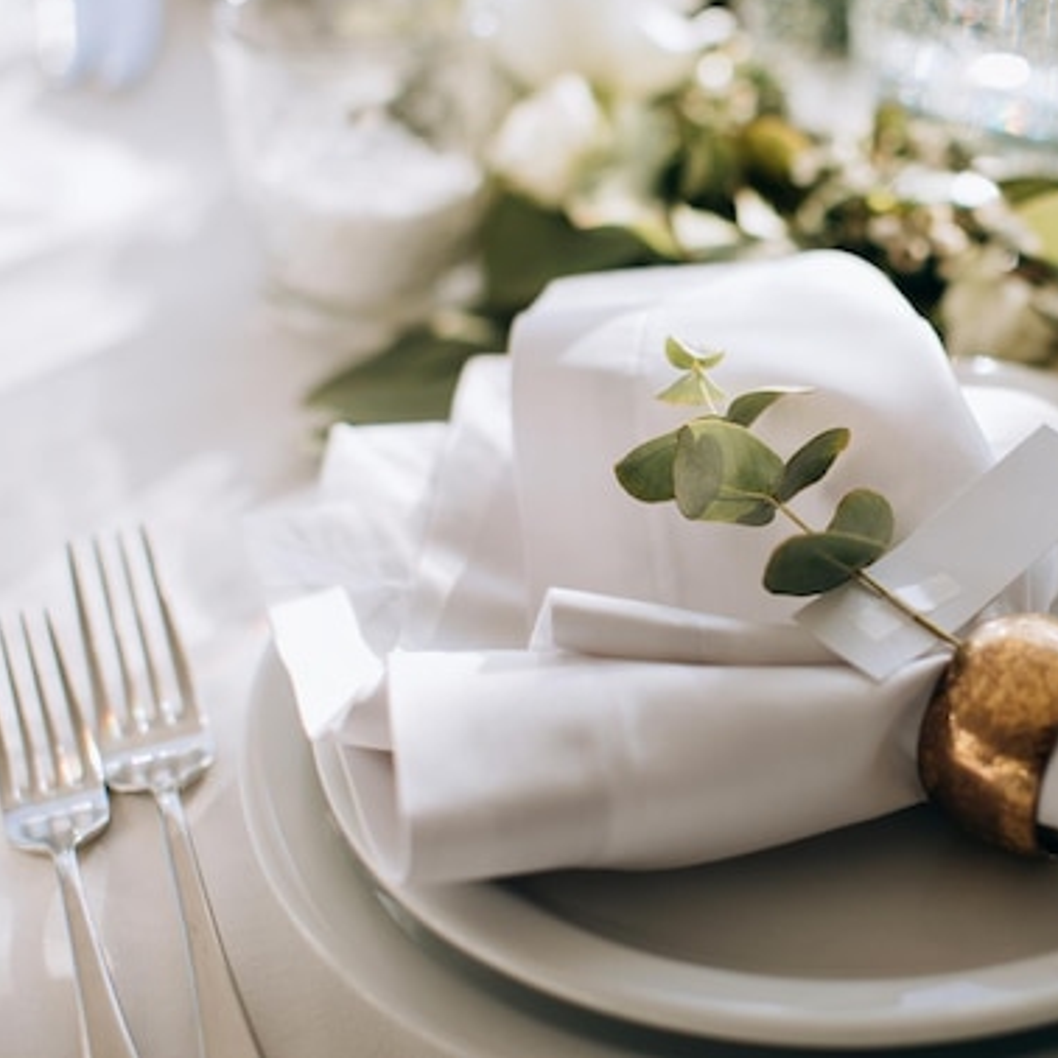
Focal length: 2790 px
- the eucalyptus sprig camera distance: 61 centimeters
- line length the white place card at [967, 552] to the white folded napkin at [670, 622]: 7 centimeters
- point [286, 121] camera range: 87 centimeters
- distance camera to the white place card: 61 centimeters
